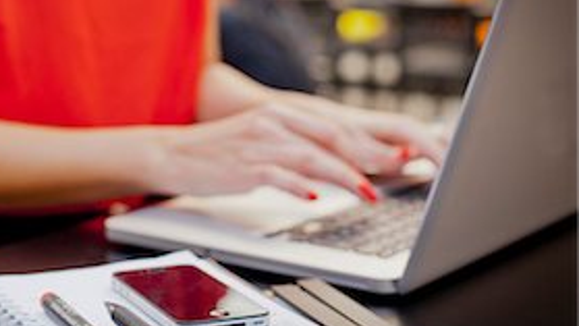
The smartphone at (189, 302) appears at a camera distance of 42.1 in.
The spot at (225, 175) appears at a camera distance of 54.1 in.
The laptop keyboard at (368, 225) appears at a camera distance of 55.1 in.
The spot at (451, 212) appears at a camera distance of 49.6 in.
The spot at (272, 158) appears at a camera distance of 53.9 in.
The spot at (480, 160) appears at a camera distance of 49.9 in.
